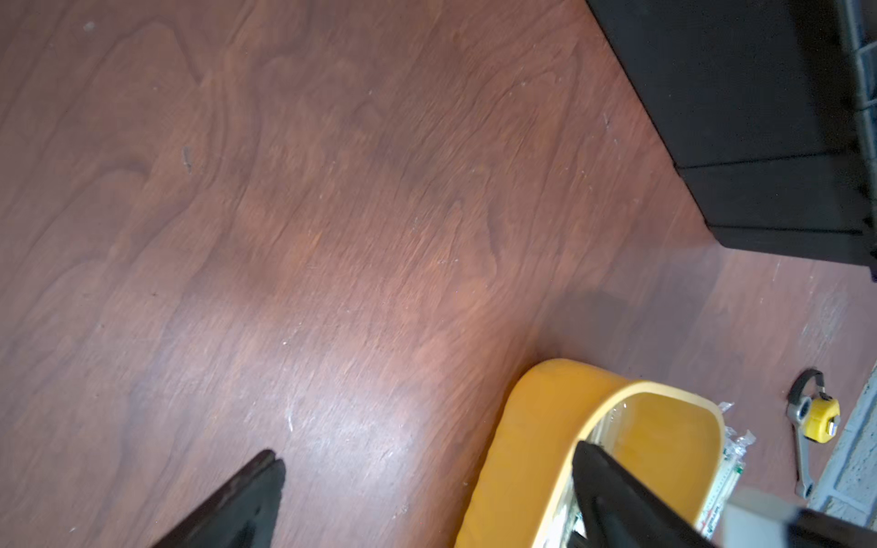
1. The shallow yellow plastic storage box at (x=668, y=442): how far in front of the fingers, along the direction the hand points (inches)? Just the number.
3.7
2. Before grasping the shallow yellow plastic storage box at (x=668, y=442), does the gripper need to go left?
no
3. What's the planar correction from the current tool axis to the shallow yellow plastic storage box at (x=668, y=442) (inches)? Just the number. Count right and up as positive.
7.1, -4.8
